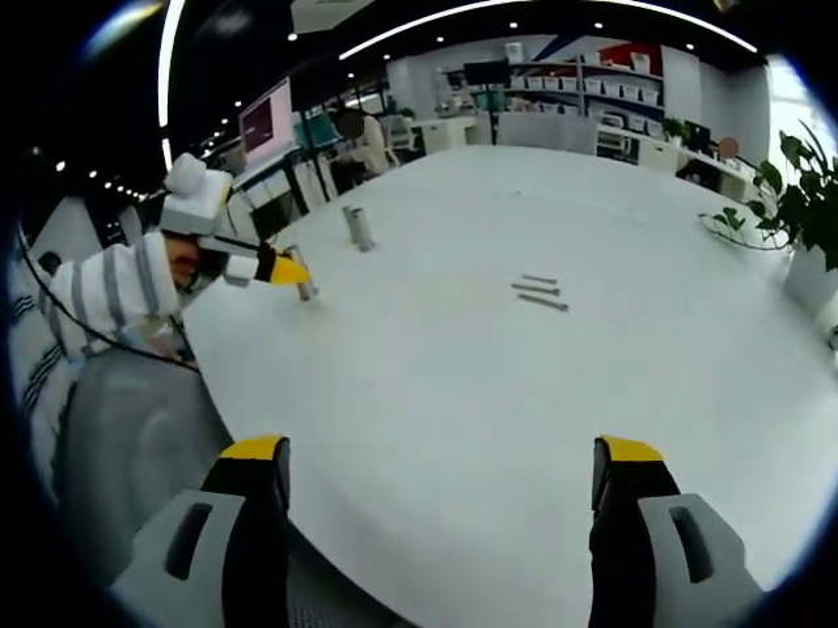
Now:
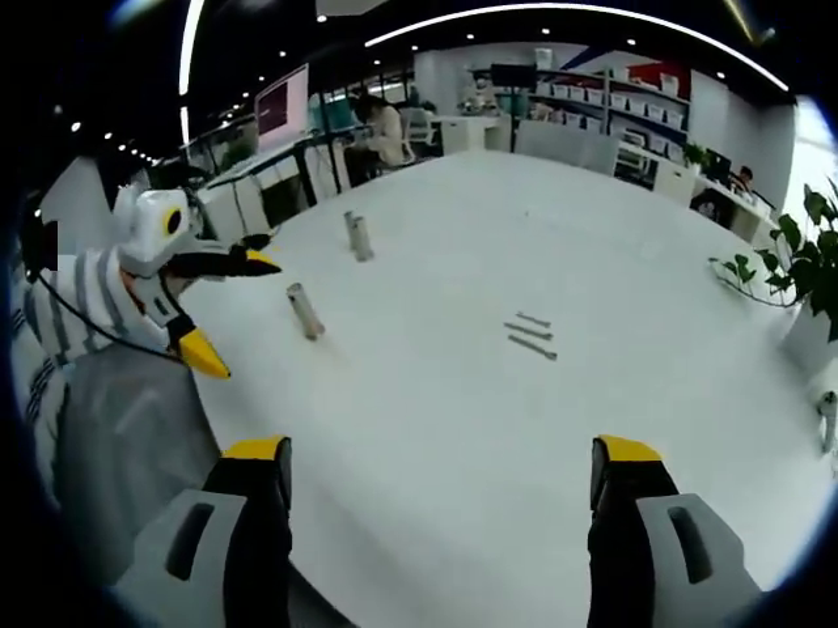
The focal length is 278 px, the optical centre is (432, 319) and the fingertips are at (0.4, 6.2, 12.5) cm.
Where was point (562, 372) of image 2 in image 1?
[573, 322]
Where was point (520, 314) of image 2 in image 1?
[525, 276]
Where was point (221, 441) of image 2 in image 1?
[234, 433]
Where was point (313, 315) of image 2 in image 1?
[319, 305]
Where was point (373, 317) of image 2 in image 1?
[381, 297]
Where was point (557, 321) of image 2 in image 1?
[561, 279]
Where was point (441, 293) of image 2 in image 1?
[445, 268]
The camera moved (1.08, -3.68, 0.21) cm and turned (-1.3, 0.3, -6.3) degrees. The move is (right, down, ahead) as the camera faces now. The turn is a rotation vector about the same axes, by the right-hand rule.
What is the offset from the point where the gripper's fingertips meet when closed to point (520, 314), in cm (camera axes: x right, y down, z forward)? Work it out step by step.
Match in image 1: (525, 276)
Lens distortion: small
Without the rotation = (525, 276) rotated by (1.3, -0.3, 6.3) degrees = (528, 280)
Disparity in y = 280 − 314 = -34 px
Pixels from centre = 280 − 319 = -39 px
Depth = (focal length × move down − pixels from centre × move ahead) / disparity = (278 × (-3.68) − (-39) × 0.21) / (-34) = (-1023.04 − (-8.19)) / (-34) = -1014.85 / (-34) = 29.8 cm
Right of the camera ≈ 9.7 cm
Down from the camera ≈ -0.5 cm
Offset = (right, down, depth) − fingertips = (9.7, -0.5, 29.8) − (0.4, 6.2, 12.5) = (9.3, -6.7, 17.3) cm
Between the fingers? no
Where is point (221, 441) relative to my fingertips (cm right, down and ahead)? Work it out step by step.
Match in image 1: (234, 433)
Lens distortion: too large to triangulate
Depth ≈ 19.5 cm
Right of the camera ≈ -20.9 cm
Down from the camera ≈ 12.2 cm
Offset = (right, down, depth) − fingertips = (-20.9, 12.2, 19.5) − (0.4, 6.2, 12.5) = (-21.3, 6.0, 7.0) cm
Between the fingers? no
